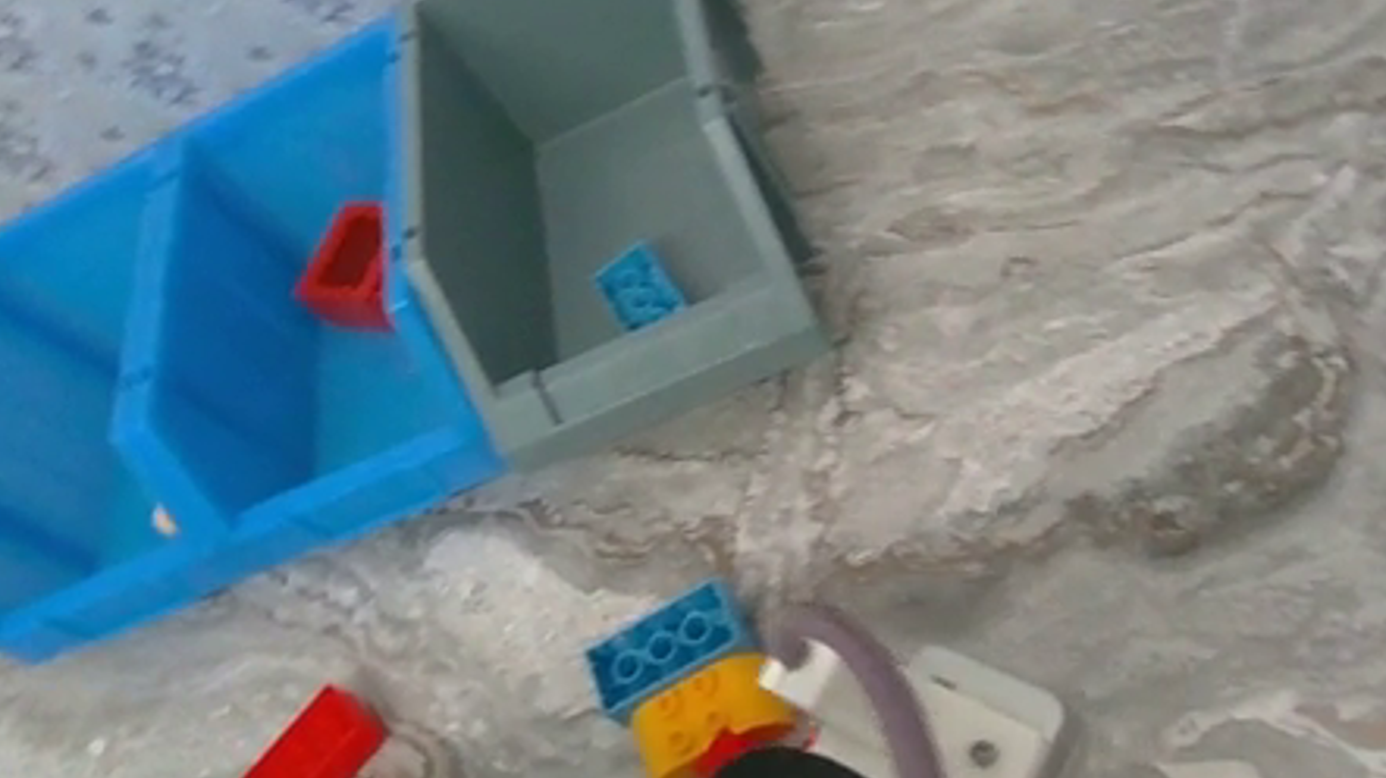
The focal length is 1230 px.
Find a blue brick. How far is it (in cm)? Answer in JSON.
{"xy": [703, 622], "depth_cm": 49.1}
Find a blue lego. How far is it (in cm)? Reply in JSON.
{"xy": [641, 290], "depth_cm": 57.8}
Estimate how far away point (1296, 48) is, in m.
0.525
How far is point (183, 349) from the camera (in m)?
0.588
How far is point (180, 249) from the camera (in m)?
0.613
